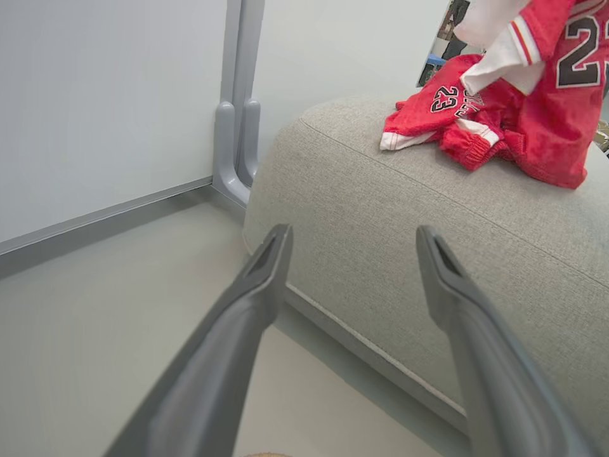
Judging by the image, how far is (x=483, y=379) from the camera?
0.057 m

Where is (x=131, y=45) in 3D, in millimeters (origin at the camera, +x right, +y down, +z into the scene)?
(-235, -250, 436)

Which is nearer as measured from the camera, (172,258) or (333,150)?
(333,150)

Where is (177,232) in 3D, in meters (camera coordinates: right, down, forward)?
(-0.247, 0.007, 0.646)

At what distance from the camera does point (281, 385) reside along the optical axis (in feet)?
1.486

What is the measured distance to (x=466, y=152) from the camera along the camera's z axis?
30.1 cm

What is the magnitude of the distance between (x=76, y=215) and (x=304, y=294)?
0.378 m

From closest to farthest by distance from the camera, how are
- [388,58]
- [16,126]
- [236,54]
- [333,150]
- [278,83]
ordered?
[333,150]
[16,126]
[236,54]
[278,83]
[388,58]

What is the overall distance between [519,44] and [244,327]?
14.88 inches

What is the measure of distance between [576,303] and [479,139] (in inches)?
7.14

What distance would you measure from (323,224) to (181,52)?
1.198 ft

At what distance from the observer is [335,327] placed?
434 millimetres

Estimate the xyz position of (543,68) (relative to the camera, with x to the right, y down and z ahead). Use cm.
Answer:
(25.8, -17.4, 29.3)

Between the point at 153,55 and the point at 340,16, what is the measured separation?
464mm

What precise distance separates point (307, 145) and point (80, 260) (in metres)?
0.437

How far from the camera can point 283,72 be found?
677 mm

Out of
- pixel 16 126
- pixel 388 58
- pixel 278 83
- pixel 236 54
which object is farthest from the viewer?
pixel 388 58

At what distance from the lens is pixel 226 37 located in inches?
21.11

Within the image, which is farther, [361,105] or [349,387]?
[349,387]

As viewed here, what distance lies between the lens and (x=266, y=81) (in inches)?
25.94

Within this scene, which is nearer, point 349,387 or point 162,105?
point 349,387

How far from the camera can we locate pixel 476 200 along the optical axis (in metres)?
0.296

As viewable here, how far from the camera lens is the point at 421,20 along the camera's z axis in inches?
40.04
